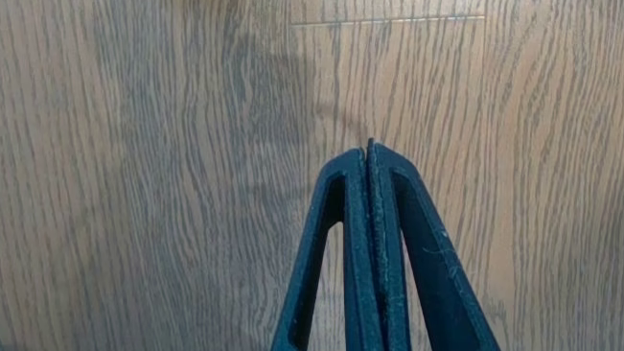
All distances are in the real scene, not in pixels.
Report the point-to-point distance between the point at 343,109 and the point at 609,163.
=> The distance is about 181 millimeters.
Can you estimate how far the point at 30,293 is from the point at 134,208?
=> Roughly 113 millimeters in a straight line.
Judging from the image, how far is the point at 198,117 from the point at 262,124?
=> It comes to 43 millimeters.
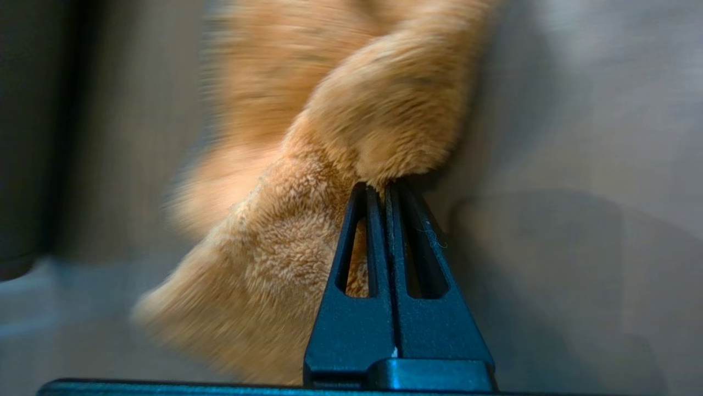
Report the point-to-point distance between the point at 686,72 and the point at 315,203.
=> The distance is about 138 millimeters.
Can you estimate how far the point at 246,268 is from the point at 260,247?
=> Roughly 10 millimeters in a straight line.
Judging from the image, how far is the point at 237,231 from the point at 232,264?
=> It comes to 14 millimeters.
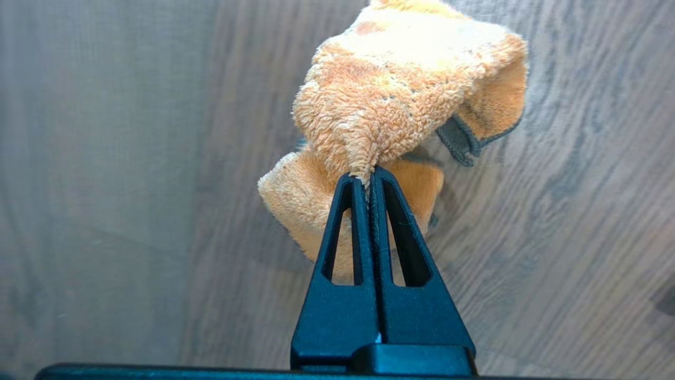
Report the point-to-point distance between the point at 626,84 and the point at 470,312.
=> The distance is about 206 millimeters.
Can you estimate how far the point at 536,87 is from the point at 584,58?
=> Roughly 31 millimeters in a straight line.
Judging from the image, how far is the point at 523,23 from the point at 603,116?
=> It comes to 82 millimeters.
